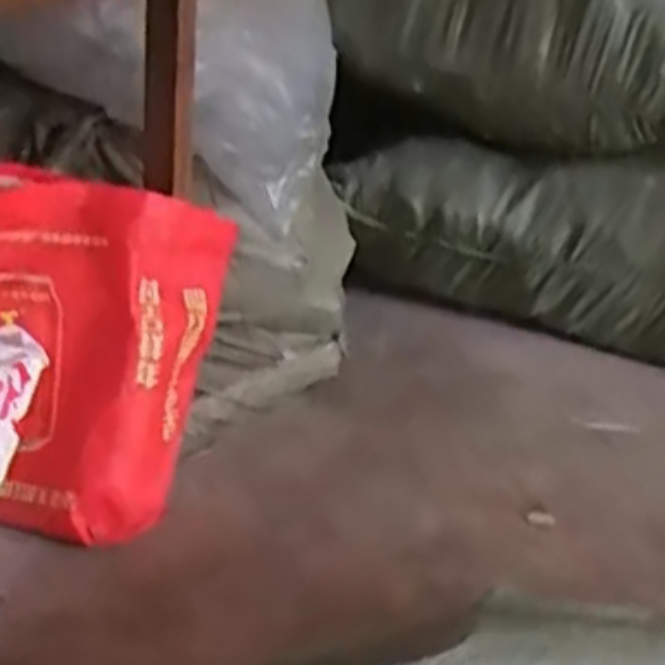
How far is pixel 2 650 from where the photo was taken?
111.8 cm

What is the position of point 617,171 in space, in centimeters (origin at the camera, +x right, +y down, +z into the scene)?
(42.5, -24.0, 165.3)

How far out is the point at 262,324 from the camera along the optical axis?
1450mm

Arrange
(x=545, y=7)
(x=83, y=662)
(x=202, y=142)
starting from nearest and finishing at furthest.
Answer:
(x=83, y=662)
(x=202, y=142)
(x=545, y=7)

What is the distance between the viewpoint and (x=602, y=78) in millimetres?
1603

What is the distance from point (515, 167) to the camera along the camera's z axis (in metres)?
1.735

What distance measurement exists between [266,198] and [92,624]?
52.6 cm

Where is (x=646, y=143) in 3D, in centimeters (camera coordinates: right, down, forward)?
(46.3, -27.7, 163.4)

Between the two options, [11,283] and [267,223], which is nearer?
[11,283]

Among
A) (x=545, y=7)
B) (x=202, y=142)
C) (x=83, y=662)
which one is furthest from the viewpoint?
(x=545, y=7)

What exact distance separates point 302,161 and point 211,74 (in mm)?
169

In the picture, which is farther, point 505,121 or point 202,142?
point 505,121

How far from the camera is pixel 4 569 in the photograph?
126.2cm

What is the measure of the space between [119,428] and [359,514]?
0.983 feet

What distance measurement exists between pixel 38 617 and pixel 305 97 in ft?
2.323

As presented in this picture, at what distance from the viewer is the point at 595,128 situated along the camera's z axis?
1.614m

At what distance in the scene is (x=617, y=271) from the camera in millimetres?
1700

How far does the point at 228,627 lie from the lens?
46.78 inches

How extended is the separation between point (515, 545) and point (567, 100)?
68.6cm

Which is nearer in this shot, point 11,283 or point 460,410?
point 11,283

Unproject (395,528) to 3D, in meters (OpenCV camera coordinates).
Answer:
(0.076, 0.235, 1.328)

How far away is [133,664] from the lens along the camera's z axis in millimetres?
1157

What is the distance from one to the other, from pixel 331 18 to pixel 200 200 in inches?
17.45
